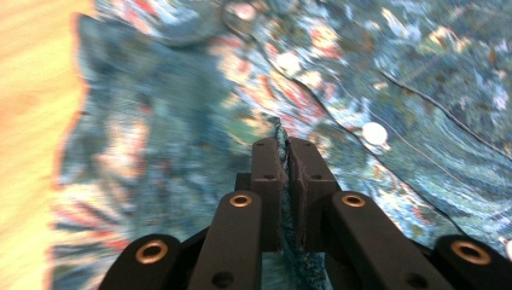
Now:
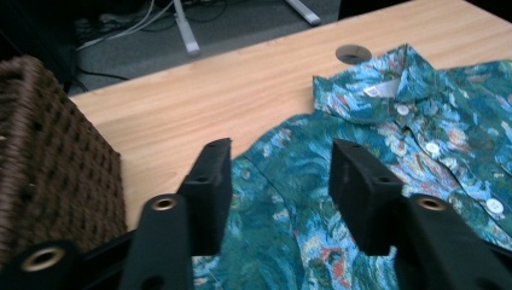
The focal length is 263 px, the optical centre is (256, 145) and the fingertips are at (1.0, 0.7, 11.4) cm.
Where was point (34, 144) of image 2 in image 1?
out of view
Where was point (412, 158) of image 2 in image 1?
[257, 84]
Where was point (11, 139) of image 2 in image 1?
out of view
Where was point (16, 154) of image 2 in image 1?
out of view
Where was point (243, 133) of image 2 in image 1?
out of view
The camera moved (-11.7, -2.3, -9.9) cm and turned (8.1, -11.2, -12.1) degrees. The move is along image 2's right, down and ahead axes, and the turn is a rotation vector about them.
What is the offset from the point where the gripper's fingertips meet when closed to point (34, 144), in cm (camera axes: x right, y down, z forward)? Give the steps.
In image 1: out of view, so can't triangulate
Depth ≈ 14.8 cm
Right of the camera = (x - centre x) × depth / focal length = (34 - 256) × 14.8 / 263 = -12.5 cm
Down from the camera = (y - centre y) × depth / focal length = (144 - 145) × 14.8 / 263 = -0.1 cm
From the fingertips = (right, down, depth) - fingertips = (-12.5, -0.1, 14.8) - (1.0, 0.7, 11.4) = (-13.5, -0.8, 3.4) cm
If I closed now, would that point be between the fingertips? no
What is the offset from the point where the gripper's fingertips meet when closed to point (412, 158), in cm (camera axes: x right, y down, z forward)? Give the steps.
In image 1: (257, 84)
Lens distortion: small
With the camera's turn undone = (257, 84) rotated by (-8.1, 11.2, 12.1) degrees = (317, 128)
Shift in x = 317 - 412 = -95 px
Pixels from centre = 317 - 256 = 61 px
Depth = (focal length × move right - pixels from centre × move ahead) / shift = (263 × (-11.7) - 61 × (-9.9)) / (-95) = (-3077.1 - (-603.9)) / (-95) = -2473.2 / (-95) = 26.0 cm
Right of the camera = (x - centre x) × depth / focal length = (412 - 256) × 26.0 / 263 = 15.4 cm
Down from the camera = (y - centre y) × depth / focal length = (158 - 145) × 26.0 / 263 = 1.3 cm
From the fingertips = (right, down, depth) - fingertips = (15.4, 1.3, 26.0) - (1.0, 0.7, 11.4) = (14.4, 0.6, 14.6) cm
If I closed now, would that point be between the fingertips? no
